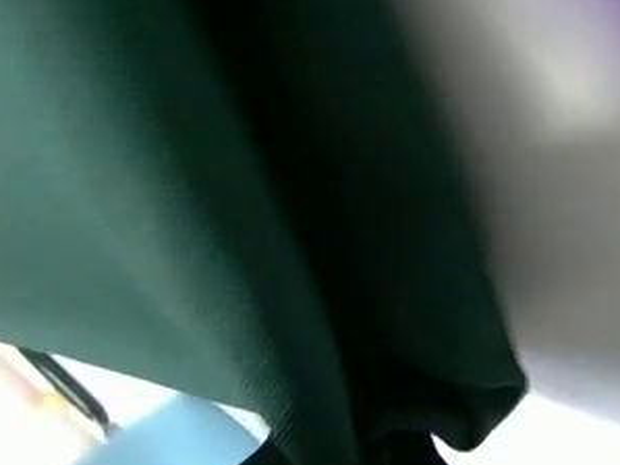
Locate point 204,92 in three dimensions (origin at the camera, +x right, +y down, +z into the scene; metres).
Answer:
(-0.014, -0.019, 0.114)

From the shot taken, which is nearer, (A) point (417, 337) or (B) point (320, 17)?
(B) point (320, 17)

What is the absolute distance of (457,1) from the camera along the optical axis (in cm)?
9.0

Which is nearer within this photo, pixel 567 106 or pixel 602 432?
pixel 567 106

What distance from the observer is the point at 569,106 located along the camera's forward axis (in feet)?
0.294

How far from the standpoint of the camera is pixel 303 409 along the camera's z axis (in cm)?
11.0

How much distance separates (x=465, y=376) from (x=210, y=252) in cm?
4.6

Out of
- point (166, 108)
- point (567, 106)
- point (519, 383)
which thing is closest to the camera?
point (567, 106)

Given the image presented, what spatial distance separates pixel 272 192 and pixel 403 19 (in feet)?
0.113

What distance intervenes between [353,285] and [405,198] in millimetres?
18

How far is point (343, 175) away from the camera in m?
0.120

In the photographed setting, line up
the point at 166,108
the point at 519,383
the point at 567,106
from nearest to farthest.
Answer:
the point at 567,106 < the point at 166,108 < the point at 519,383

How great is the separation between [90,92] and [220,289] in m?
0.032

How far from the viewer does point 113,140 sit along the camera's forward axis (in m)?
0.117

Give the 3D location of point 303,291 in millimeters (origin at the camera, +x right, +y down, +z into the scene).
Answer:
(-1, 9, 118)

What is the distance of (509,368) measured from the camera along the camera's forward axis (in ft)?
0.427

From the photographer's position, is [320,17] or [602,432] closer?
[320,17]

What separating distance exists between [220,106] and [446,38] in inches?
1.39

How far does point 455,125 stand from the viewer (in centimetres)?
10.5

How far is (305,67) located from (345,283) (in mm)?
35

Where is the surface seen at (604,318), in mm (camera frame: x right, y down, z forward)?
(42, 12, 112)

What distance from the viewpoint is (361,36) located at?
0.104 metres

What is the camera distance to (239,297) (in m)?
0.114
